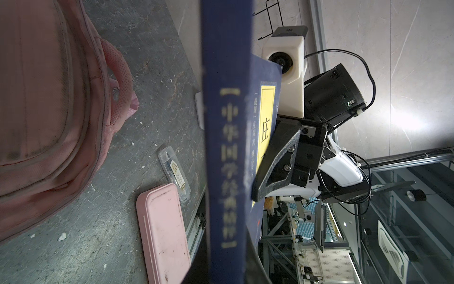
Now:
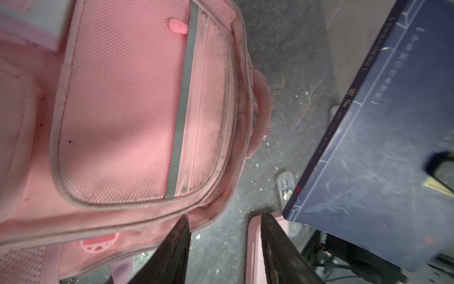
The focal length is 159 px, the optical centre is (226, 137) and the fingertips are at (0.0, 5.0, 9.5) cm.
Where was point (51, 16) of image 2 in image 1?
out of view
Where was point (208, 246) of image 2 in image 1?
[84, 243]
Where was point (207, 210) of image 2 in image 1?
[67, 188]
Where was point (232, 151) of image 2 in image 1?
[90, 118]
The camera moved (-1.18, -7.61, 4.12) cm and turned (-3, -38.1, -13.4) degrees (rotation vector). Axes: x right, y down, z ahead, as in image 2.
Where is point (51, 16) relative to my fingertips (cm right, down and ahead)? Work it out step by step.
In image 1: out of view, so can't triangulate
Depth ≈ 11.9 cm
Right of the camera ≈ -13.2 cm
Down from the camera ≈ -8.5 cm
From the fingertips = (right, down, depth) - fingertips = (-13.2, -8.5, 11.9) - (0.0, 5.0, 9.5) = (-13.2, -13.5, 2.4) cm
Between the fingers? no
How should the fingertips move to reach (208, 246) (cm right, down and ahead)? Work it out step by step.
In image 1: (84, 243)
Lens distortion: small
With the camera's turn undone = (84, 243) rotated by (3, 38.1, 13.4) degrees = (204, 190)
Shift in y = 190 - 246 = -56 px
Pixels from centre = 190 - 137 = 53 px
Depth = (focal length * move down - pixels from centre * move ahead) / shift = (159 * (-7.61) - 53 * 4.12) / (-56) = (-1209.99 - 218.36) / (-56) = -1428.35 / (-56) = 25.5 cm
Right of the camera ≈ -2.9 cm
Down from the camera ≈ 16.4 cm
From the fingertips = (right, down, depth) - fingertips = (-2.9, 16.4, 25.5) - (0.0, 5.0, 9.5) = (-2.9, 11.4, 16.0) cm
Between the fingers? no
